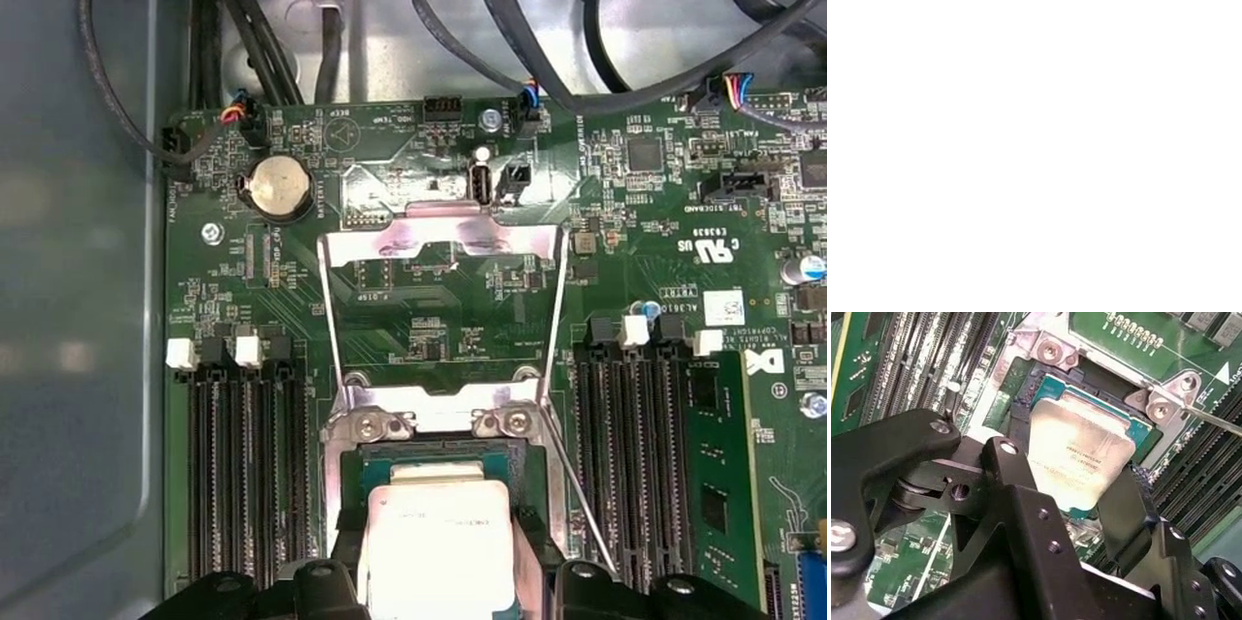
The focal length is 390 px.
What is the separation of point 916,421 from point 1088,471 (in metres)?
0.07

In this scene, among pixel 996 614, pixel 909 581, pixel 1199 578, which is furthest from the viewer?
pixel 909 581

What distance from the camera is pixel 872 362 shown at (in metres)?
0.13

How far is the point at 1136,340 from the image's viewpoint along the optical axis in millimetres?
135

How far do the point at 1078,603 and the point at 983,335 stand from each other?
0.10 m

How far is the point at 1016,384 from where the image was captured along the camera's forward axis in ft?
0.47

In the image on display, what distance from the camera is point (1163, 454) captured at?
0.518 feet

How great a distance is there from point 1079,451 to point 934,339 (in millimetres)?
65

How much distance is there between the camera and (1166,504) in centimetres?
17.1

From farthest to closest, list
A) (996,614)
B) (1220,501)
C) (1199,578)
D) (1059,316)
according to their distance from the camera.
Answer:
(1220,501) → (1059,316) → (1199,578) → (996,614)

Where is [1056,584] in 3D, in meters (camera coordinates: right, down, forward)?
(0.004, 0.021, 0.068)

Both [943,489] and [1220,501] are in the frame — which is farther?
[1220,501]

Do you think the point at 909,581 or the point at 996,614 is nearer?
the point at 996,614

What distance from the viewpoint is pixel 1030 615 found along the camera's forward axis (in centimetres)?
6.5

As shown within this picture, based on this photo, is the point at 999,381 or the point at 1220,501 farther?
the point at 1220,501

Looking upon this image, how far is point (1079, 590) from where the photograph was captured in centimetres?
7.0

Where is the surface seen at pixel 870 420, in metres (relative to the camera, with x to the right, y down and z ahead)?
(-0.065, -0.018, 0.152)

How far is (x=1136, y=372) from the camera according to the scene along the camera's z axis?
140mm

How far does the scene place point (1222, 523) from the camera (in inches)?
6.90

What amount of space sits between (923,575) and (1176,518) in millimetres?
133

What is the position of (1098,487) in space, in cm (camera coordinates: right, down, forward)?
(2.5, 0.9, 15.2)

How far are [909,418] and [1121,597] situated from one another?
0.07m

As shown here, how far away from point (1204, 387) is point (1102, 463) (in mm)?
47
